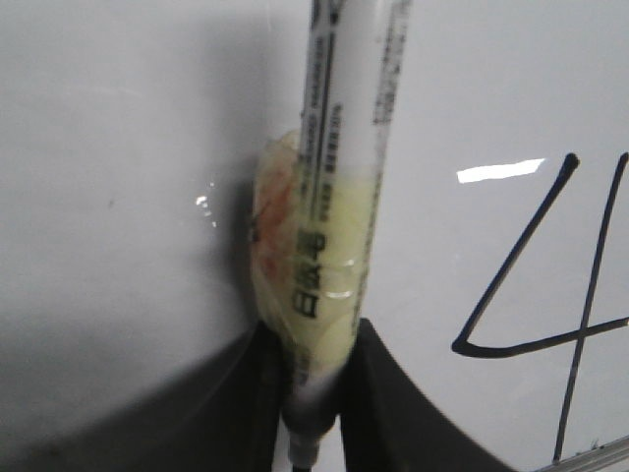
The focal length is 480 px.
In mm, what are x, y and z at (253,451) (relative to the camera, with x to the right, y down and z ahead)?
(-8, 31, 64)

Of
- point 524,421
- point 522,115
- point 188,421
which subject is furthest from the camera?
point 524,421

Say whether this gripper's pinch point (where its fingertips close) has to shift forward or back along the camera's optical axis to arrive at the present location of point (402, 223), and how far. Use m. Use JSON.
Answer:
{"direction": "forward", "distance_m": 0.026}

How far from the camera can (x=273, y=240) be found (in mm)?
111

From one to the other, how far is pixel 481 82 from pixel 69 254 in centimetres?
11.9

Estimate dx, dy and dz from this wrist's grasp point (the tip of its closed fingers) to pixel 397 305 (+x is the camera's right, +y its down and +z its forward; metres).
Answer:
(0.025, -0.006, 0.030)

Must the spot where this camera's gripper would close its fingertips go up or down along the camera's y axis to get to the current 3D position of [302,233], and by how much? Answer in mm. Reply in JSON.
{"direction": "up", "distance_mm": 30}

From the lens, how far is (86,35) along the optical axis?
0.104 meters

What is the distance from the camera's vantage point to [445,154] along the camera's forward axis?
14.3 centimetres

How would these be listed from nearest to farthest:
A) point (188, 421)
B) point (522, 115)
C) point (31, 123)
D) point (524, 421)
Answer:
point (188, 421), point (31, 123), point (522, 115), point (524, 421)

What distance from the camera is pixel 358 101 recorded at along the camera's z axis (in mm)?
86

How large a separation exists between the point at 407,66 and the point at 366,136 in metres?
0.053

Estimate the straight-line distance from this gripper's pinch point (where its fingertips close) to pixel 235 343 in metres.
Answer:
0.023

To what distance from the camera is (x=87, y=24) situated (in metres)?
0.104

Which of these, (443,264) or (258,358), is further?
(443,264)

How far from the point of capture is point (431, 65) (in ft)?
0.444

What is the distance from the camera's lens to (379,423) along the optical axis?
7.3 cm

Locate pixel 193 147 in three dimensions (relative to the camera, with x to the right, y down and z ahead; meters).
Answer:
(-0.029, -0.016, 0.115)

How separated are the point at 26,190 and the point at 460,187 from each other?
0.374 ft

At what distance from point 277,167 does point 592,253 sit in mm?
124

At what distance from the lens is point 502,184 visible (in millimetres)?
152

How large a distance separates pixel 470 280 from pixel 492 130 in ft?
0.155

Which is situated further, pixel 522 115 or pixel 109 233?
pixel 522 115

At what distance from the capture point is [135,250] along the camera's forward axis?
114 millimetres

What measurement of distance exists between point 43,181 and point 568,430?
195 mm

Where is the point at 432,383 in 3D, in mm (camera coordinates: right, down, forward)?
(38, 54, 158)
